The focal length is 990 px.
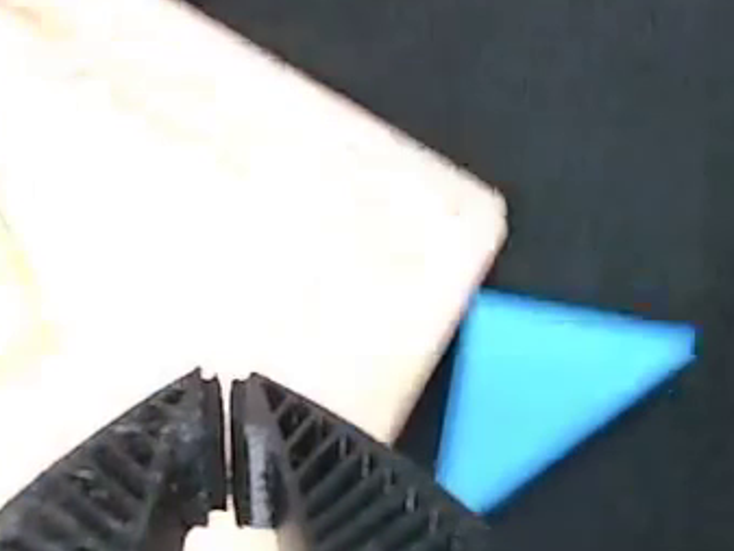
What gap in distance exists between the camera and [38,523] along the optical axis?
0.10 m

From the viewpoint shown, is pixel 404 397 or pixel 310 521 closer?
pixel 310 521

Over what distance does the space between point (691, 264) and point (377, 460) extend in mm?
75

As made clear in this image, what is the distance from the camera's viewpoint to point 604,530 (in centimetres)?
16.2

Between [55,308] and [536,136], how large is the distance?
80 millimetres

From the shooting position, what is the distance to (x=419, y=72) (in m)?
0.16

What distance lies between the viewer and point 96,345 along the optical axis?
14.9cm

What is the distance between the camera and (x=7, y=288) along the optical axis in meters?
0.15

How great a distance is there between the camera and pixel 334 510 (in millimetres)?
104

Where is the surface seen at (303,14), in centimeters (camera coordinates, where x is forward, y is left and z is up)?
(15.3, 1.0, 4.1)

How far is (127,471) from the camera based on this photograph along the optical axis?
0.351 feet

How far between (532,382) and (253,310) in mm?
44

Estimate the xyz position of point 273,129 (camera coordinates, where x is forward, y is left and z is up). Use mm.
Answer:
(152, 14, 23)

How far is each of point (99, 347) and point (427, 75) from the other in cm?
6.6

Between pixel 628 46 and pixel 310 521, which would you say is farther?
pixel 628 46

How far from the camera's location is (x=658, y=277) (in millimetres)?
162

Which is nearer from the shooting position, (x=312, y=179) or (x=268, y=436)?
(x=268, y=436)
